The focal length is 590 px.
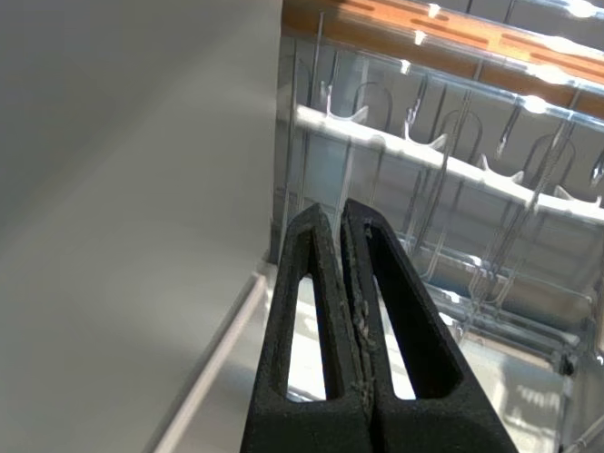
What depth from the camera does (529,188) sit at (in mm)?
463

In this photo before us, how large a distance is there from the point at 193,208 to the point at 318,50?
0.230m

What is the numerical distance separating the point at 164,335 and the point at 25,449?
0.361 feet

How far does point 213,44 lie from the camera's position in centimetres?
26.4

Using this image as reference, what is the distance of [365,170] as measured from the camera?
0.507m

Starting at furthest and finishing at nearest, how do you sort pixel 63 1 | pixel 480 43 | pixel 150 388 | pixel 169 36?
pixel 480 43, pixel 150 388, pixel 169 36, pixel 63 1

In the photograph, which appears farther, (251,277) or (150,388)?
(251,277)

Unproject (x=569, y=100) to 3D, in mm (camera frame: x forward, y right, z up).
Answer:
(428, 192, 90)

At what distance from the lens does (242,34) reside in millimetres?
290

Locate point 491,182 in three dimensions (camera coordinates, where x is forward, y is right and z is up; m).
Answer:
(0.446, 0.142, 0.033)

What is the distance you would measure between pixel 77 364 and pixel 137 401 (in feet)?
0.280

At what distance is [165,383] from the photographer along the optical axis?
13.73 inches

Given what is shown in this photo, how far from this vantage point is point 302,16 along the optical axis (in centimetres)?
47.5

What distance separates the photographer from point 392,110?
1.560 ft

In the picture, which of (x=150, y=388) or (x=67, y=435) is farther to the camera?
(x=150, y=388)

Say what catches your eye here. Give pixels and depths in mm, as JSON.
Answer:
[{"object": "rack", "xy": [535, 104], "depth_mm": 442}]

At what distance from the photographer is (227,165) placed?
33.0 centimetres

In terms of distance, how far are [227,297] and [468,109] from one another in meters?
0.234
